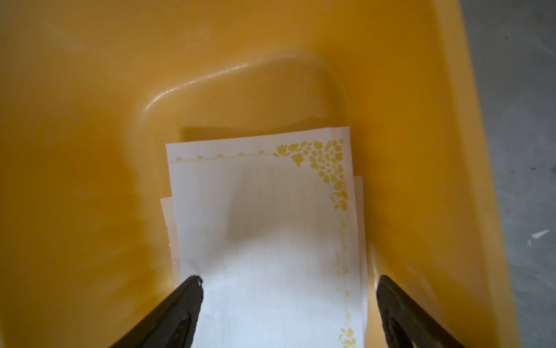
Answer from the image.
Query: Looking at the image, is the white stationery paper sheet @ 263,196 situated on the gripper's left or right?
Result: left
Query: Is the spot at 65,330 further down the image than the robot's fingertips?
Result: yes
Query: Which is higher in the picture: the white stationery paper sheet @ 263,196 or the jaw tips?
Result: the white stationery paper sheet @ 263,196
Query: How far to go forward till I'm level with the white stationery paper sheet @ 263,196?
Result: 1.3 in
